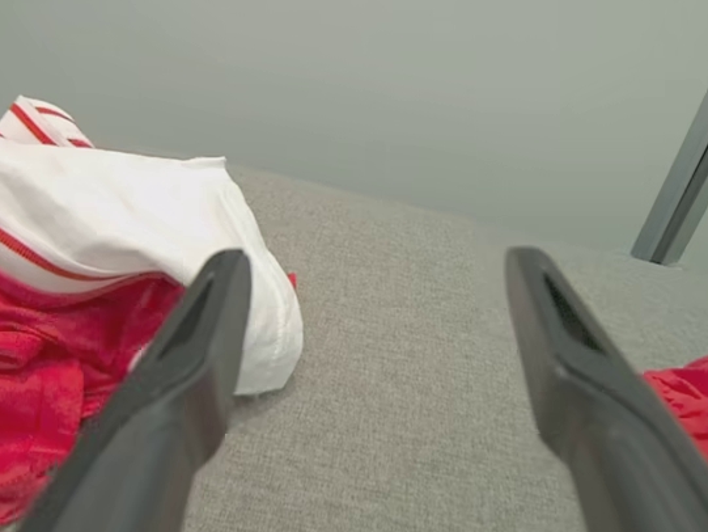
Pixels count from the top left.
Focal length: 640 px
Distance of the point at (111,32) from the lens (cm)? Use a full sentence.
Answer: The camera is separated from the point at (111,32) by 67 cm.
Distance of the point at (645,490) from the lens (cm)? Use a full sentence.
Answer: The camera is separated from the point at (645,490) by 6 cm.
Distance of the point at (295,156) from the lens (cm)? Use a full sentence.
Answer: The camera is separated from the point at (295,156) by 73 cm.
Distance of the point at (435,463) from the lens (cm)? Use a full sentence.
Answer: The camera is separated from the point at (435,463) by 26 cm.
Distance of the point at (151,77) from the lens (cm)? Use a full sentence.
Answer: The camera is separated from the point at (151,77) by 70 cm.
